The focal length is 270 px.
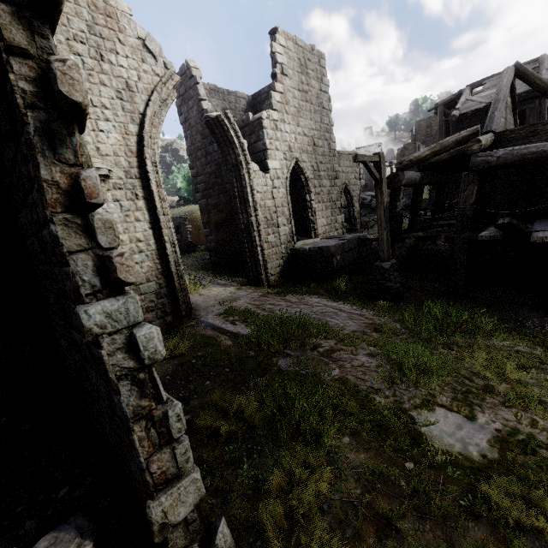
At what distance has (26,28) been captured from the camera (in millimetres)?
2336

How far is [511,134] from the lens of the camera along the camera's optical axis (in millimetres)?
9016

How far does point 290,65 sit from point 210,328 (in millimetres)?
12655

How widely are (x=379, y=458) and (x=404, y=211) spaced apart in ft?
78.7

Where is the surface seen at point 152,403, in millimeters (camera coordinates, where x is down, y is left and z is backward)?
(1295, 1210, -2736)

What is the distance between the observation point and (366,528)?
309 centimetres

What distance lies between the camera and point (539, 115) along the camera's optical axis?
17.6m

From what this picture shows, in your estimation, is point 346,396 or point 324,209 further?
point 324,209

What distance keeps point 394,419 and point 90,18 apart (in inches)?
452

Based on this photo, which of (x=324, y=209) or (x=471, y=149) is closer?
(x=471, y=149)

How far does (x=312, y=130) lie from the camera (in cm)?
1421

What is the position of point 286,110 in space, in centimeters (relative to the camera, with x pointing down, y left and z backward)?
(-761, -58, -1271)

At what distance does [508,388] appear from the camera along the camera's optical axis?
14.9ft

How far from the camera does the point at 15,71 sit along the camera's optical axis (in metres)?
2.29

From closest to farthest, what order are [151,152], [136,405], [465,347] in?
[136,405]
[465,347]
[151,152]

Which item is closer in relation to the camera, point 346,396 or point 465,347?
point 346,396

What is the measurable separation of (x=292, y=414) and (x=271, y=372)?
71.6 inches

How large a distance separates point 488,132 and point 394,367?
32.0 feet

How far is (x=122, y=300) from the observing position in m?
2.74

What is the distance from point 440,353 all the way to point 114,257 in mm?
5998

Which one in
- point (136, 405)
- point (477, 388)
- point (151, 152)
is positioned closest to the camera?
point (136, 405)

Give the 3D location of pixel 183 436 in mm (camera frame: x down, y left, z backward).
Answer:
(1755, 977, -2963)

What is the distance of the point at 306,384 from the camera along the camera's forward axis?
4953 mm
